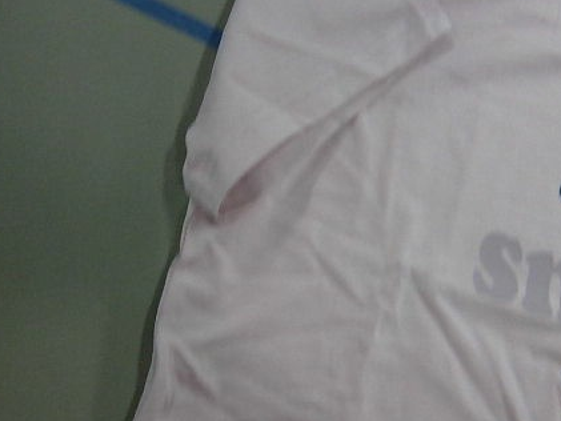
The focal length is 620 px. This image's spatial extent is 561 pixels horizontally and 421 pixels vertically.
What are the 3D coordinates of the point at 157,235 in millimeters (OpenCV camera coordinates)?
(-56, 11, 285)

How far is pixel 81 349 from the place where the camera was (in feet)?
0.88

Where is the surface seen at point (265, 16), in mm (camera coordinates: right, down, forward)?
(-8, -99, 322)

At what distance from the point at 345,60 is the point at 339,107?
0.03 m

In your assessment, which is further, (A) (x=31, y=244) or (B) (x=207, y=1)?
(B) (x=207, y=1)

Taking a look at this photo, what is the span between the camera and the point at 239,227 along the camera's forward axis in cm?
29.4

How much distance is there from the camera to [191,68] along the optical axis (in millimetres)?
308

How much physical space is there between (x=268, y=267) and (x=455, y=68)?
6.07 inches

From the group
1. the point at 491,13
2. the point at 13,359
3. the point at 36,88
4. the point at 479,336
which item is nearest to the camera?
the point at 13,359

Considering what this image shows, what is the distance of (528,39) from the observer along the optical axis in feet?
1.18

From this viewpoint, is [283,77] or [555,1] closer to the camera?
[283,77]

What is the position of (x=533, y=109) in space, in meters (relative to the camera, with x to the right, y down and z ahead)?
(0.142, -0.056, 0.349)

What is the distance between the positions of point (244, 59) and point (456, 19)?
12.6 centimetres

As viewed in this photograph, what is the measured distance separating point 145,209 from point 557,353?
0.22 metres

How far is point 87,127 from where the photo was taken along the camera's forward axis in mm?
289

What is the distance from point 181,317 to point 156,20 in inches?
5.75

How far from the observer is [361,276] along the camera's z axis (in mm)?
300

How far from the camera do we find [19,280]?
267mm

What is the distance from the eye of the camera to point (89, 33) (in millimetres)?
300

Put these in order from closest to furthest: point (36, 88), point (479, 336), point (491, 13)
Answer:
point (36, 88) < point (479, 336) < point (491, 13)

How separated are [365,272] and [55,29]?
0.19m

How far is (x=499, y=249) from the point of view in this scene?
12.69 inches
